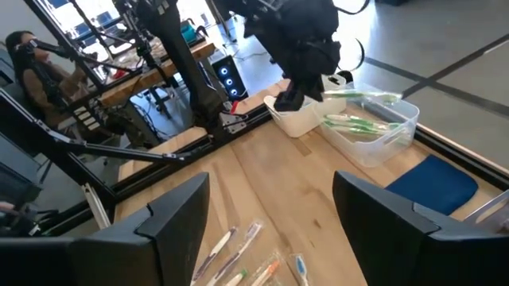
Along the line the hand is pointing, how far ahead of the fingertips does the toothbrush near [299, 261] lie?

About 0.25 m.

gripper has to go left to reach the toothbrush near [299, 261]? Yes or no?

No.

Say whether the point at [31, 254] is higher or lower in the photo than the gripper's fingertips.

Lower.

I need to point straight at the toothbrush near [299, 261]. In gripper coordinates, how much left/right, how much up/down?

0.07 m right, then 0.29 m down.

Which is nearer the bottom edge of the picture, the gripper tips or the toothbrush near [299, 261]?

The toothbrush near [299, 261].

